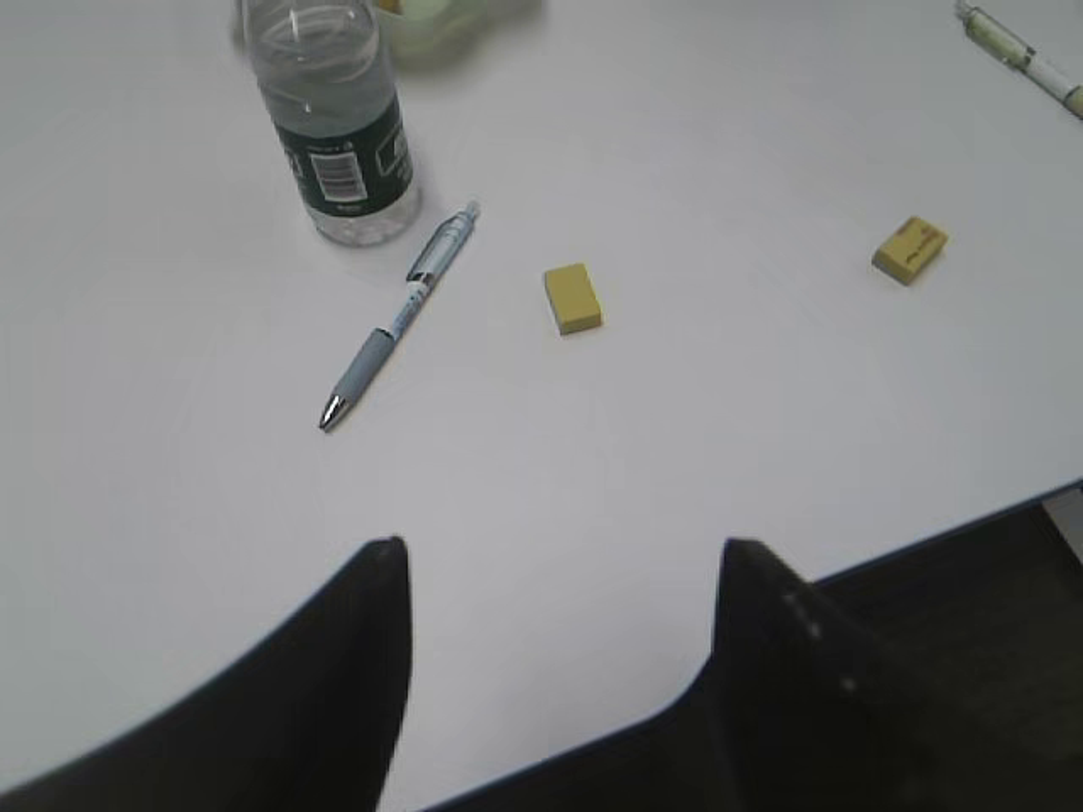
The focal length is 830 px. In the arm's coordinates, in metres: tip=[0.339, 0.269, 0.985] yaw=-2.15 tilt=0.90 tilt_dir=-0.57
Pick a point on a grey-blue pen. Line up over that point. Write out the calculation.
Grey-blue pen: pixel (403, 318)
Going straight down, the gripper lands at: (554, 766)
Gap right in the picture ≈ -0.074 m
Gap up in the picture ≈ 0.198 m
Picture right, in the arm's axes = (cos(yaw), sin(yaw)) = (cos(-2.15), sin(-2.15)) = (-0.547, -0.837)
Picture up, in the arm's axes = (-sin(yaw), cos(yaw)) = (0.837, -0.547)
Move = gap right · picture right + gap up · picture up = -0.074 · (-0.547, -0.837) + 0.198 · (0.837, -0.547) = (0.206, -0.046) m
New position = tip + move = (0.339, 0.269) + (0.206, -0.046) = (0.545, 0.223) m
Length of the move = √(0.206² + (-0.046)²) = 0.211 m
Lined up to begin with (within 0.02 m)? 0.211 ≥ 0.02, so no
